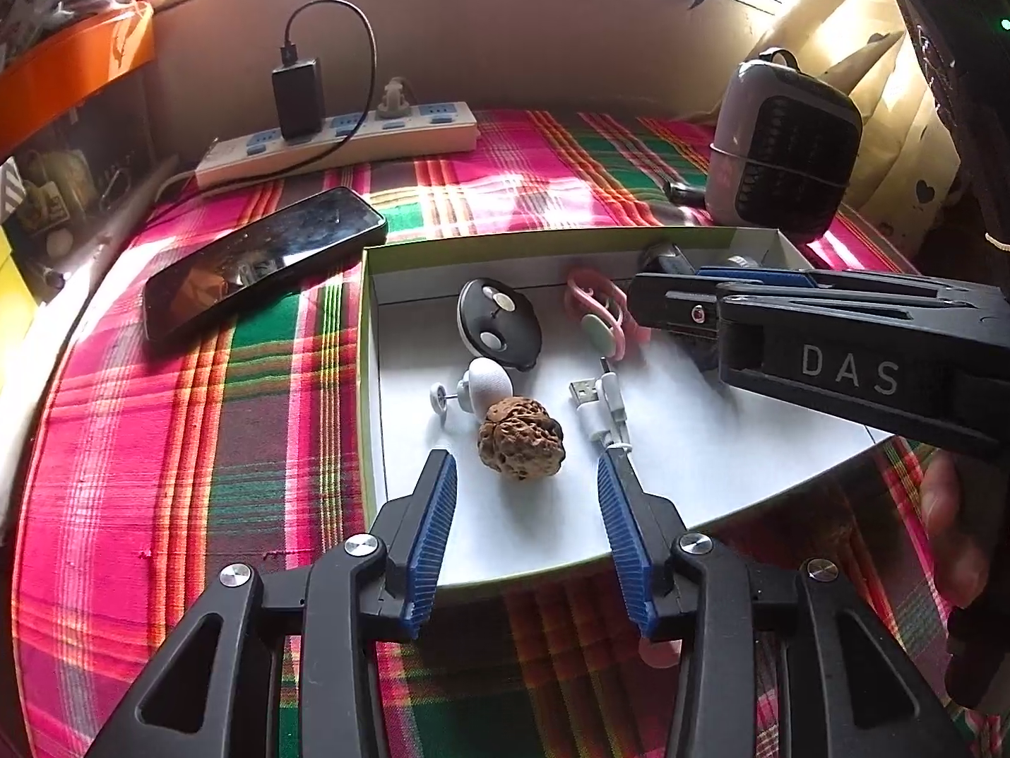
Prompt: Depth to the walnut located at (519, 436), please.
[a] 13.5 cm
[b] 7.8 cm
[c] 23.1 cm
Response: a

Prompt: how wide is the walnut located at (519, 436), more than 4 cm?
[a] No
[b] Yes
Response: a

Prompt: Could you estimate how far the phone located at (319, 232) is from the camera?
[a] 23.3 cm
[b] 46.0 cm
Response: a

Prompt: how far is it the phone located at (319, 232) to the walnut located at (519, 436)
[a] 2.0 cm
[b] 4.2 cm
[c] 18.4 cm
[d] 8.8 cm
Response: c

